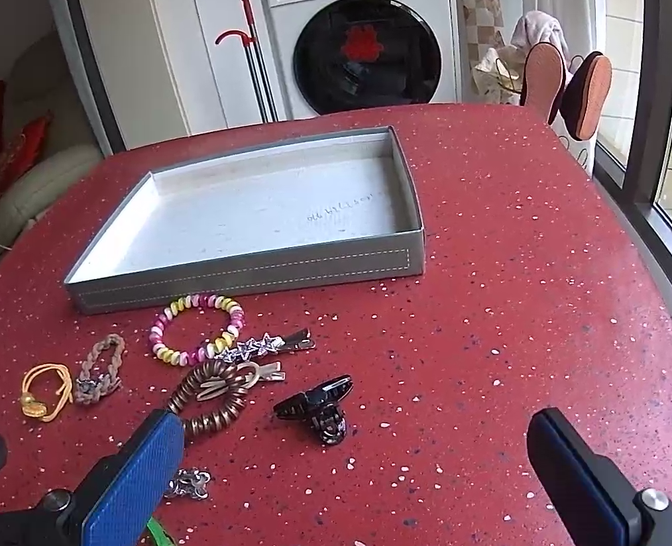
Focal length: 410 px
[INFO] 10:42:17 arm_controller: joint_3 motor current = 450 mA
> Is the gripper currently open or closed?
It is open.
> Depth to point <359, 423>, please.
~19.8 centimetres.
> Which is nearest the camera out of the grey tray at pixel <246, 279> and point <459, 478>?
Point <459, 478>.
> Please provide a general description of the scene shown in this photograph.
A red speckled table holds a shallow, open box with a pale interior, alongside an assortment of hair accessories and bracelet-like bands. Two blue-padded gripper jaws are visible at the lower edge of the view. In the background there are a front-loading appliance with a round dark door, a seating area to the left and a window to the right.
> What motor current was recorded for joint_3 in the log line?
450 mA
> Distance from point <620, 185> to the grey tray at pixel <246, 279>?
~120.6 centimetres.
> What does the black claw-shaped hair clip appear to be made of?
It appears to be made of glossy plastic.
